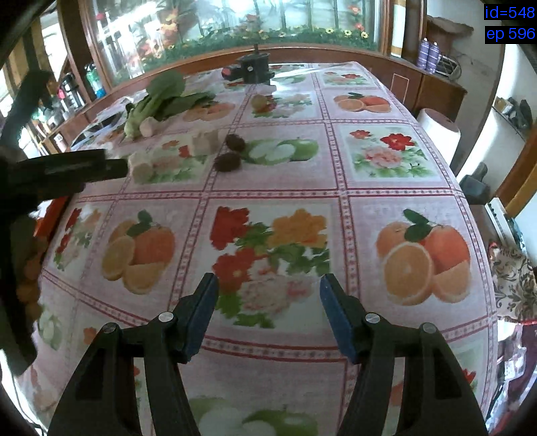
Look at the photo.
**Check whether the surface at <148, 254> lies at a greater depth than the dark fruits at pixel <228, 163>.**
no

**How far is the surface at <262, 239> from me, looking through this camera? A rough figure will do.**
roughly 15 cm

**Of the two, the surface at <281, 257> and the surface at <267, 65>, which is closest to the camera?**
the surface at <281, 257>

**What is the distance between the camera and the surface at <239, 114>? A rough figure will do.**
roughly 27 cm

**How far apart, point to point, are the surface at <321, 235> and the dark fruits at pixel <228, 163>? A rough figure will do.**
roughly 11 cm

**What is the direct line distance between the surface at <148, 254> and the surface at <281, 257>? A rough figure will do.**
roughly 11 cm

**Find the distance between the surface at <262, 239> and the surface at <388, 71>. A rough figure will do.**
roughly 131 cm

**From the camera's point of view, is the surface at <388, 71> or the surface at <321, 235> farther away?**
the surface at <388, 71>

